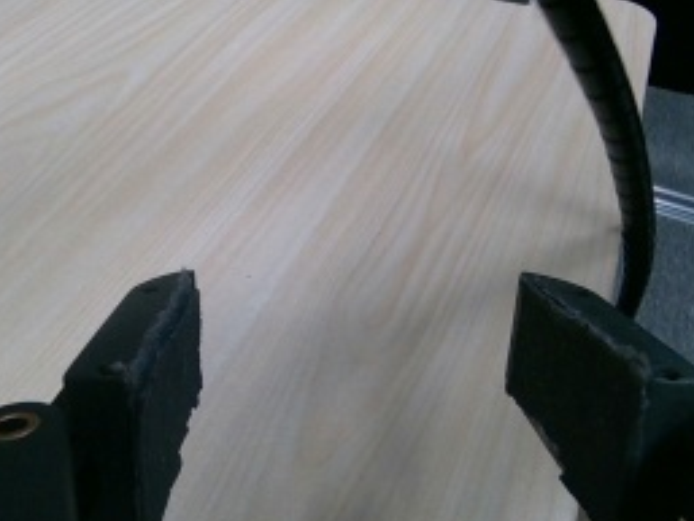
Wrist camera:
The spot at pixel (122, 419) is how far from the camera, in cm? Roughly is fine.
7 centimeters.
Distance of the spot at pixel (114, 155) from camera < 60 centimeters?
Yep.
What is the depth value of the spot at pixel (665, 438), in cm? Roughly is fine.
7 centimeters.
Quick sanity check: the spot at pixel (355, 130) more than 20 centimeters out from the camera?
Yep.
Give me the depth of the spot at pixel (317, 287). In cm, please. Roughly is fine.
20 centimeters.
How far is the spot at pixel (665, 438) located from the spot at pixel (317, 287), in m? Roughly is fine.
0.14 meters.
